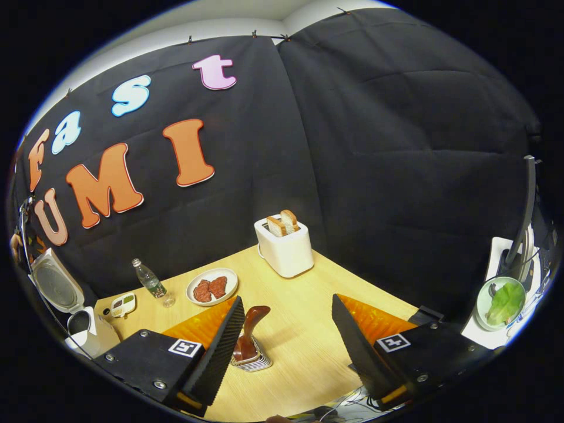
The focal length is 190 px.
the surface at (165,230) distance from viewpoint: 67 centimetres
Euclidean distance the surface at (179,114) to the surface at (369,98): 74 centimetres
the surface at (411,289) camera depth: 61 centimetres
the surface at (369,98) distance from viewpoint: 51 centimetres
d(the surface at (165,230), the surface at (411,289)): 110 centimetres
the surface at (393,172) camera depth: 56 centimetres
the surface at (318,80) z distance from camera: 62 centimetres
